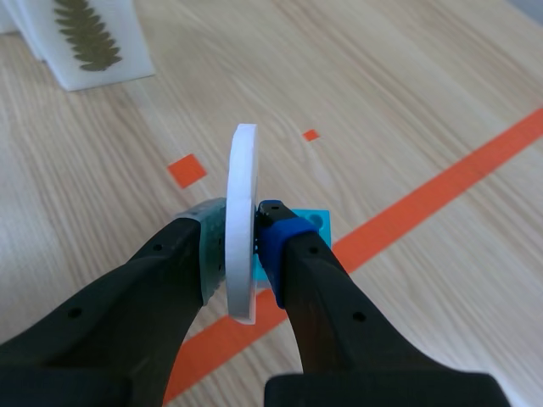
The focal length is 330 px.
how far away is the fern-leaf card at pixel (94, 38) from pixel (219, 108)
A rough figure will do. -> 9 centimetres
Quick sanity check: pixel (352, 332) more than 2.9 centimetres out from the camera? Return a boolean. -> True
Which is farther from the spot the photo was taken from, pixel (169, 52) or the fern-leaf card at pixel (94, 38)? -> Pixel (169, 52)
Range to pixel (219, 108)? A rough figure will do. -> 24 centimetres
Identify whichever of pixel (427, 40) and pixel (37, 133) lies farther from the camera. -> Pixel (427, 40)
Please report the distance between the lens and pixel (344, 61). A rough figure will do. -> 28 centimetres
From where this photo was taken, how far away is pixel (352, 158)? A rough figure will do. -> 23 centimetres
